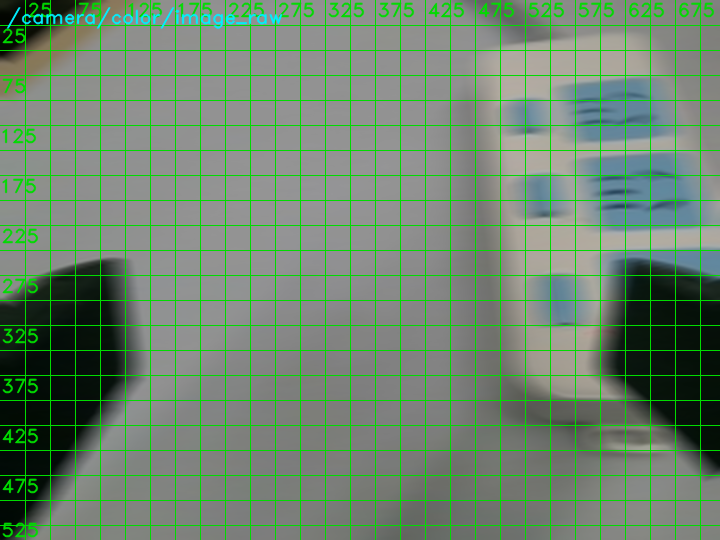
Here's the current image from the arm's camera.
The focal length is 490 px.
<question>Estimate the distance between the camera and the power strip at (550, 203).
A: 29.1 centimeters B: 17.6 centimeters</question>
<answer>B</answer>
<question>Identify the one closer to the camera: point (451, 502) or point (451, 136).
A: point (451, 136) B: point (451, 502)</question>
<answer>B</answer>
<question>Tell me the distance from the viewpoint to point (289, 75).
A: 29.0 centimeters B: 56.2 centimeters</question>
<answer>A</answer>
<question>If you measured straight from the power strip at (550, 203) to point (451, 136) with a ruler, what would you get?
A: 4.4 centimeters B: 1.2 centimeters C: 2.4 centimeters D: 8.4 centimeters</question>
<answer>D</answer>
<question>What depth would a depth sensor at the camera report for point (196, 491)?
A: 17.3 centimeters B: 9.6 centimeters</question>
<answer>A</answer>
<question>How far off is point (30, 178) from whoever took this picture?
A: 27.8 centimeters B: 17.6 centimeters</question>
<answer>A</answer>
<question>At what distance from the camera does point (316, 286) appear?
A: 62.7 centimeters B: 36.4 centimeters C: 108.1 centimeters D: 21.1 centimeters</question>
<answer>D</answer>
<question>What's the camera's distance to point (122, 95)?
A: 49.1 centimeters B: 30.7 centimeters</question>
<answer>B</answer>
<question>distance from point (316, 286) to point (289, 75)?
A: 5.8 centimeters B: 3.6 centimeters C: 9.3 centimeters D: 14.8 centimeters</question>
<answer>D</answer>
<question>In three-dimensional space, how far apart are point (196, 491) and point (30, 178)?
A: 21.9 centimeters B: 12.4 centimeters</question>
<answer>A</answer>
